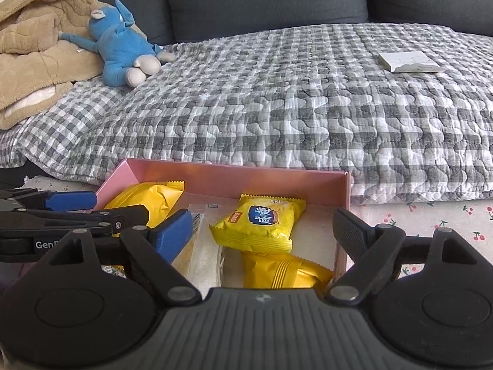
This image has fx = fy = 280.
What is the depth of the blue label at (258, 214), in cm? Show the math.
Actual size ≈ 2.3 cm
Opposite edges: (248, 213), (277, 217)
Size in the image = √((277 - 248)² + (217 - 213)²) = 29 px
Distance = focal length · actual size / size in the image = 280 · 2.3 / 29 = 22.2 cm
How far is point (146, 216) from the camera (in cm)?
18.9
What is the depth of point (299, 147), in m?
0.273
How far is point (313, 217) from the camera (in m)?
0.244
